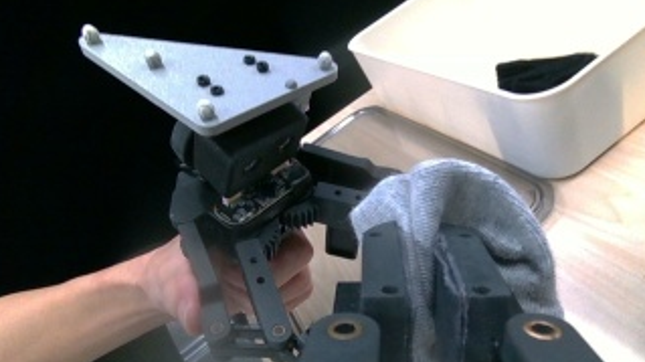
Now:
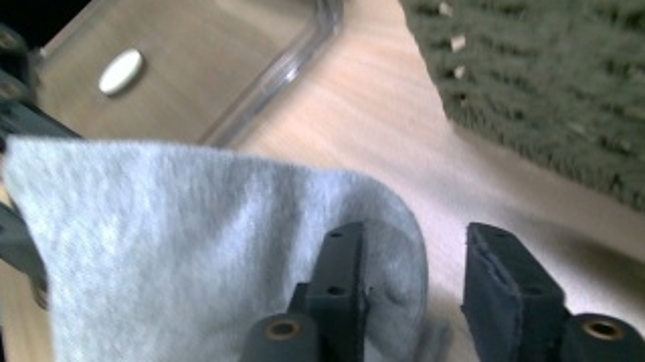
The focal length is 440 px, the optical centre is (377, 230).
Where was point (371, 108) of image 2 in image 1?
[584, 279]
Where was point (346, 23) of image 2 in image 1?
[555, 207]
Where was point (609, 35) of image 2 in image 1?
out of view
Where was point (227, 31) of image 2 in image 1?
hidden
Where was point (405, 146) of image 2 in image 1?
[618, 316]
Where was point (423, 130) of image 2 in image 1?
[632, 307]
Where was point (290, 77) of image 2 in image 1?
hidden
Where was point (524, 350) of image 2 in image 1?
on the gripper
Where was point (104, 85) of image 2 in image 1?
hidden
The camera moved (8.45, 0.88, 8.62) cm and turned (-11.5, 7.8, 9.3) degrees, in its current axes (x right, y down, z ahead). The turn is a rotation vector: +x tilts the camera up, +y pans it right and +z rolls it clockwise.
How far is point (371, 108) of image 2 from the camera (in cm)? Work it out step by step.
Same point in image 1: (584, 279)
Lens distortion: small
Corrected for the turn = (584, 279) rotated by (11.5, -7.8, -9.3) degrees = (514, 163)
Disparity in x = 514 - 371 = 143 px
Pixels from centre = 514 - 377 = 137 px
Depth = (focal length * move right - pixels from centre * move ahead) / disparity = (440 * 8.45 - 137 * 8.62) / 143 = (3718 - 1180.94) / 143 = 2537.06 / 143 = 17.7 cm
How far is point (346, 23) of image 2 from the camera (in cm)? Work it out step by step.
Same point in image 1: (555, 207)
Lens distortion: small
Corrected for the turn = (555, 207) rotated by (11.5, -7.8, -9.3) degrees = (481, 96)
Disparity in x = 481 - 346 = 135 px
Pixels from centre = 481 - 377 = 104 px
Depth = (focal length * move right - pixels from centre * move ahead) / disparity = (440 * 8.45 - 104 * 8.62) / 135 = (3718 - 896.48) / 135 = 2821.52 / 135 = 20.9 cm
